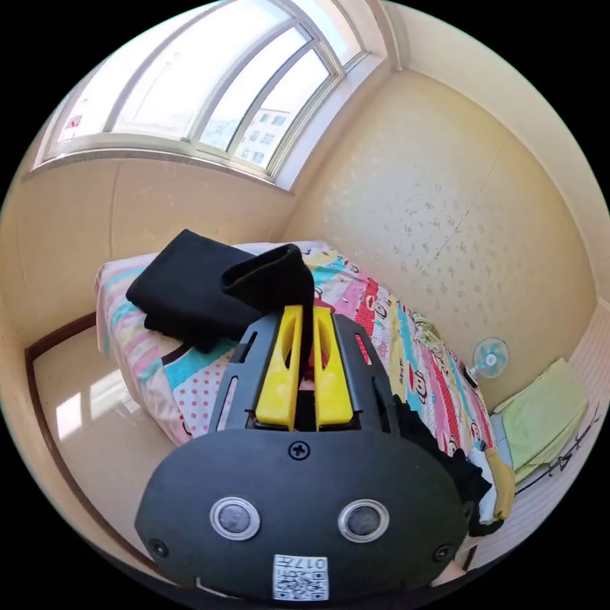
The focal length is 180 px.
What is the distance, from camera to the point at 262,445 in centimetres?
4.8

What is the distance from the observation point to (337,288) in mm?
1026

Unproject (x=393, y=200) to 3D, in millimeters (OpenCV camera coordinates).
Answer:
(793, -1006, 1345)

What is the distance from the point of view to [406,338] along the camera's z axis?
105.0 centimetres

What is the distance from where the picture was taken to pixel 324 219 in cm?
165.4

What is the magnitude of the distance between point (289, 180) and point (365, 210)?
2.467ft

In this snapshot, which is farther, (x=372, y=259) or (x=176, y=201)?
(x=372, y=259)

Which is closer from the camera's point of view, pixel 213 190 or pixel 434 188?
pixel 213 190

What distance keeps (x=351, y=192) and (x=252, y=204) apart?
3.079 ft

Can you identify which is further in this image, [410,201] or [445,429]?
[410,201]

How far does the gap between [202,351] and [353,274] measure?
1.262 metres

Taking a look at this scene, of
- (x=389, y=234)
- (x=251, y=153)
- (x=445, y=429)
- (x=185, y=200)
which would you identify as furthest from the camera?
(x=389, y=234)

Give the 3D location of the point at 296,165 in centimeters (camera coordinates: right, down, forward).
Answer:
(-9.2, -129.5, 129.1)

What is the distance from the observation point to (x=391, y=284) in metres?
1.596

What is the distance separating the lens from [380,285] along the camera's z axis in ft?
5.364

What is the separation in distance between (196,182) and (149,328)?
88.5 cm

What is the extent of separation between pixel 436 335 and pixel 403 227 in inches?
39.26

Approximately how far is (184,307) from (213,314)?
0.060 m

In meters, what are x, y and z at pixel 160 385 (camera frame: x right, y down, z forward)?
(-0.267, 0.135, 0.245)

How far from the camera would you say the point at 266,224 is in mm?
1514

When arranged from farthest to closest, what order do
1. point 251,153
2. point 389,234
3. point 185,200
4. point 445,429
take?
1. point 389,234
2. point 251,153
3. point 185,200
4. point 445,429

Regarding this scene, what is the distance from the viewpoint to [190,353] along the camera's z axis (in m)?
0.317

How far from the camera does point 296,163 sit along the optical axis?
128.4 centimetres
